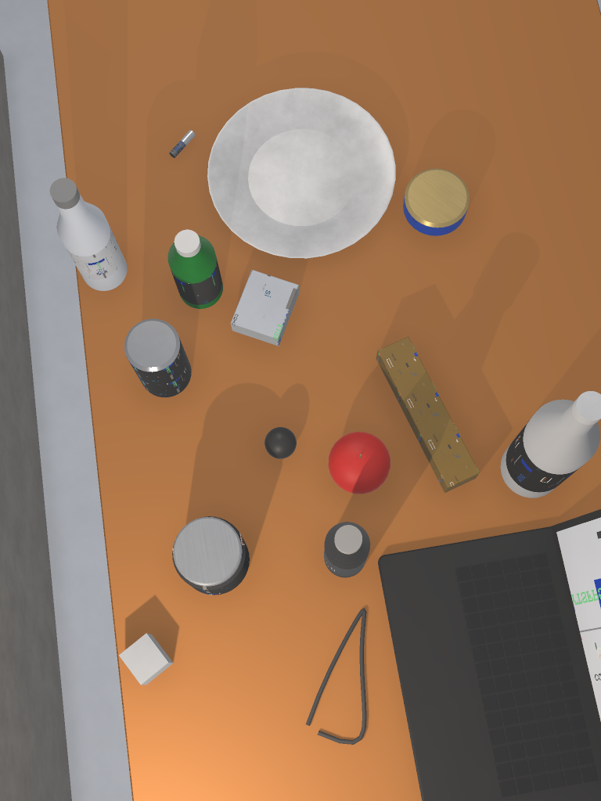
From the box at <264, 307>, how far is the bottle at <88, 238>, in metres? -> 0.24m
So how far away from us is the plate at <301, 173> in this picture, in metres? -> 1.41m
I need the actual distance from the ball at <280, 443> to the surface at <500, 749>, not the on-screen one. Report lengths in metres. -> 0.44m
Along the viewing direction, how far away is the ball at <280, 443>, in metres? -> 1.27m
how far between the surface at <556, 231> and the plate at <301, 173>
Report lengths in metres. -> 0.35m
